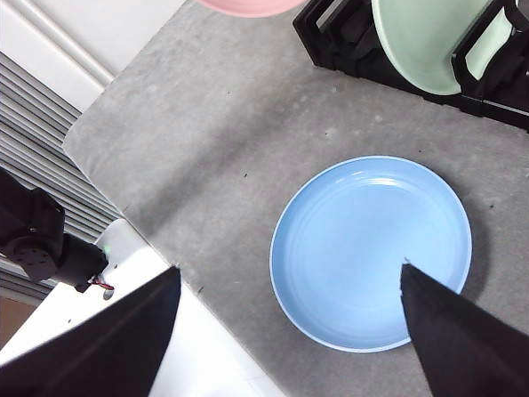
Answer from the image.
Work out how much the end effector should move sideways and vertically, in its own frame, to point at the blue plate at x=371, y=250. right by 3.2 in, down by 5.4 in
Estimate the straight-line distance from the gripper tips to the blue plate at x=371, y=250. 11.4 in
